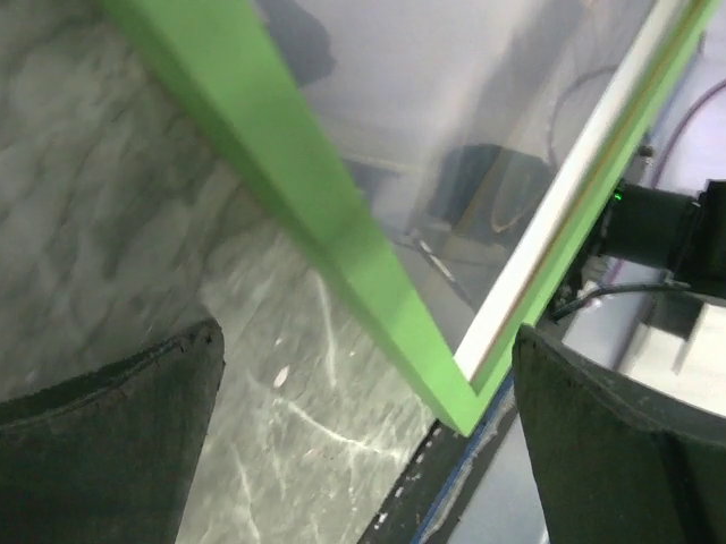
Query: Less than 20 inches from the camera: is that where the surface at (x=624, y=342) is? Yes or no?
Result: No.
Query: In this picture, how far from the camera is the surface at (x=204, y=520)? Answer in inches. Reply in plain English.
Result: Close to 6.9 inches.
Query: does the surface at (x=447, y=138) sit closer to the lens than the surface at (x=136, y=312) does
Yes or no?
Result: No.
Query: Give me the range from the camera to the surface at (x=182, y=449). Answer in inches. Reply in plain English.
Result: Somewhere near 4.8 inches.
